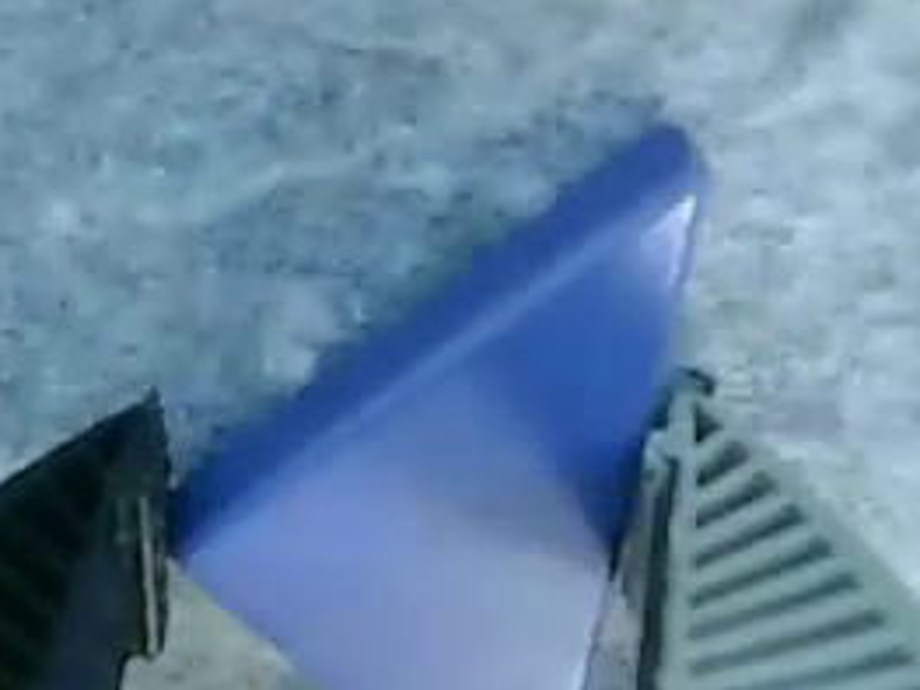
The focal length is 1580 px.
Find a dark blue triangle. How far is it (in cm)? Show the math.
Position in the image: (442, 520)
Opposite edges: (279, 405), (627, 499)
Size in pixels = sqrt((627 - 279)**2 + (499 - 405)**2) = 360 px
Real size ~ 2.6 cm
Distance from the camera = focal length * real size / size in pixels = 1580 * 2.6 / 360 = 11.4 cm
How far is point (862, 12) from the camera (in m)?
0.104
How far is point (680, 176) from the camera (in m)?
0.105
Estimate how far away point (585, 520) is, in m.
0.115
